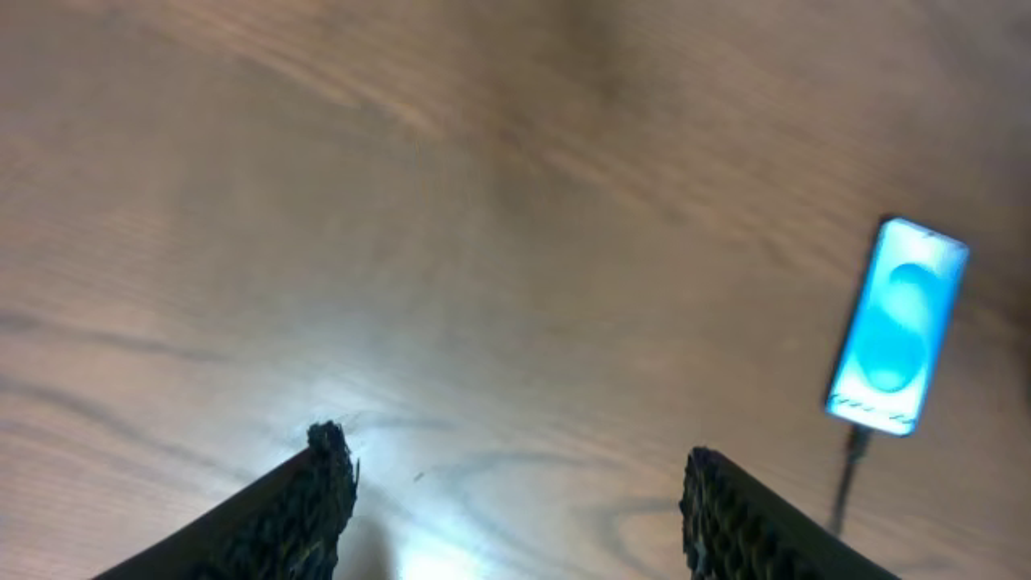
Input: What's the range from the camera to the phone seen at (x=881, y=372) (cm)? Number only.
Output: 39.6
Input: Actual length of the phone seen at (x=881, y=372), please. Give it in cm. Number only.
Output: 15.8
